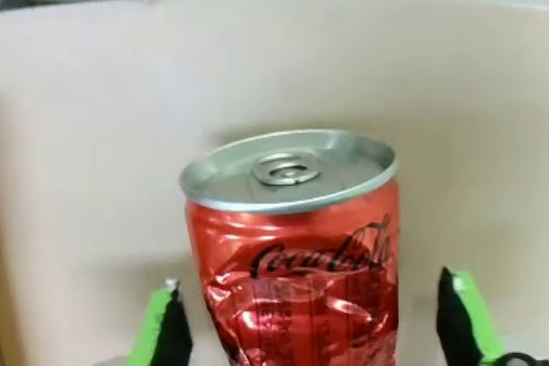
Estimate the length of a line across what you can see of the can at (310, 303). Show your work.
Real span ≈ 4.4 cm
Edges: (212, 317), (396, 291)
Apparent span = sqrt((396 - 212)^2 + (317 - 291)^2) = 186 px
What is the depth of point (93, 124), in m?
0.15
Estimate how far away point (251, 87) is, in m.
0.15
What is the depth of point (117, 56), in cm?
14.5
